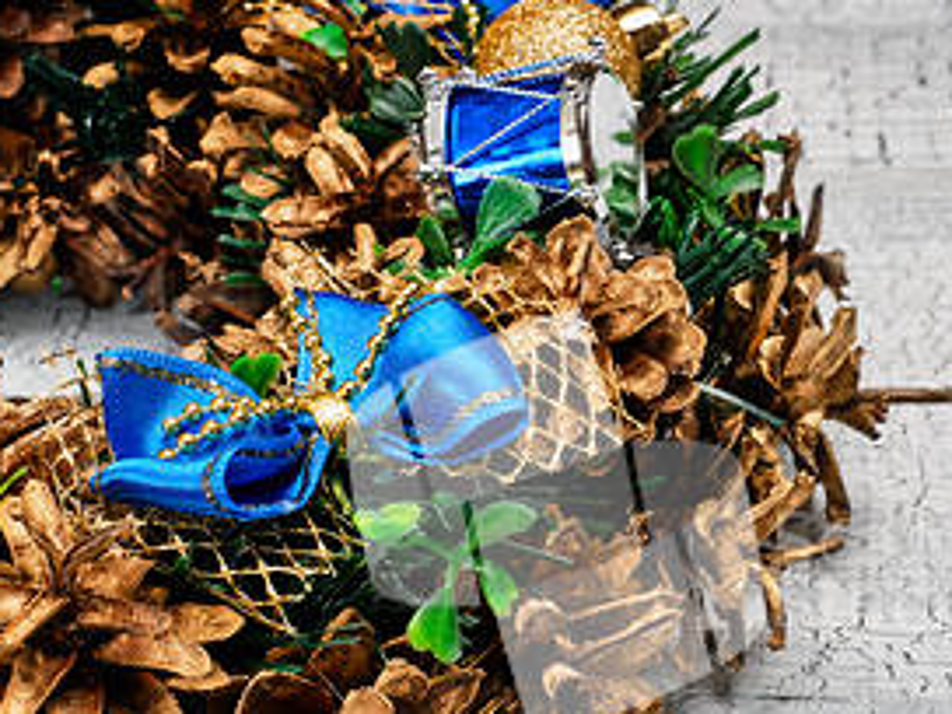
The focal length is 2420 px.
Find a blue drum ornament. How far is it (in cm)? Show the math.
Location: (533, 134)
Edge pixels: (421, 131), (638, 138)
Span in pixels = sqrt((638 - 421)^2 + (138 - 131)^2) = 217 px
Real span: about 3.5 cm
Distance = focal length * real span / span in pixels = 2420 * 3.5 / 217 = 39.0 cm
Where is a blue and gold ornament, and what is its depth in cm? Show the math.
Location: (320, 411)
Edge pixels: (92, 481), (512, 365)
Span in pixels = sqrt((512 - 92)^2 + (481 - 365)^2) = 436 px
Real span: about 6.2 cm
Distance = focal length * real span / span in pixels = 2420 * 6.2 / 436 = 34.4 cm
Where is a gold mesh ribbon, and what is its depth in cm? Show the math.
Location: (323, 533)
Edge pixels: (78, 519), (617, 400)
Span in pixels = sqrt((617 - 78)^2 + (519 - 400)^2) = 552 px
Real span: about 7.9 cm
Distance = focal length * real span / span in pixels = 2420 * 7.9 / 552 = 34.6 cm
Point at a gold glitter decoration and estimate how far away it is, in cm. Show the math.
Location: (558, 36)
Edge pixels: (484, 33), (631, 43)
Span in pixels = sqrt((631 - 484)^2 + (43 - 33)^2) = 147 px
Real span: about 2.5 cm
Distance = focal length * real span / span in pixels = 2420 * 2.5 / 147 = 41.2 cm
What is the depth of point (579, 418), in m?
0.350
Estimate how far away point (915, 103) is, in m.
0.542
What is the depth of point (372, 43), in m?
0.420
